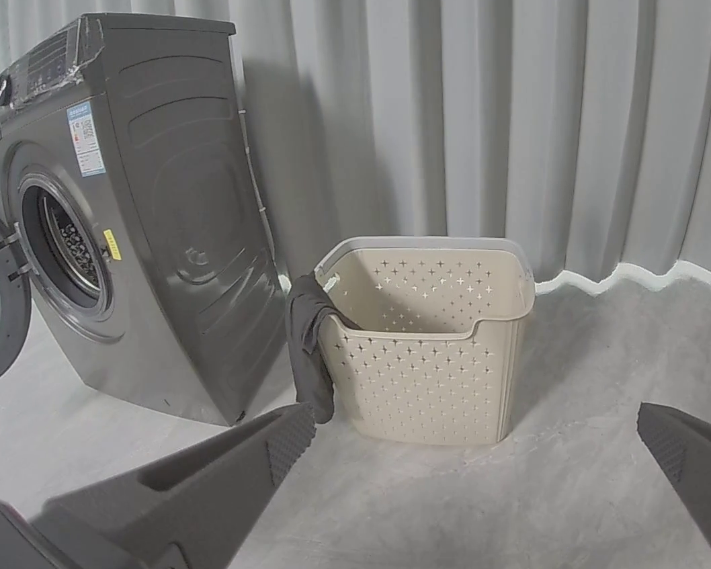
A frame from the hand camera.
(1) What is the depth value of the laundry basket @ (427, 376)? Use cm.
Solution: I'd say 57.2 centimetres.
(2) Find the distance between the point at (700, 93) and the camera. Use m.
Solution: Somewhere near 0.535 metres.
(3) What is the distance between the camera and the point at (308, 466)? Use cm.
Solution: 72.0 centimetres.
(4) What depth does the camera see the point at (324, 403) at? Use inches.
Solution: The depth is 24.2 inches.
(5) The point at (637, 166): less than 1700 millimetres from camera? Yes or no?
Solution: Yes
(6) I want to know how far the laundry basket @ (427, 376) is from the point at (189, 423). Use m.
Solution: About 0.644 metres apart.
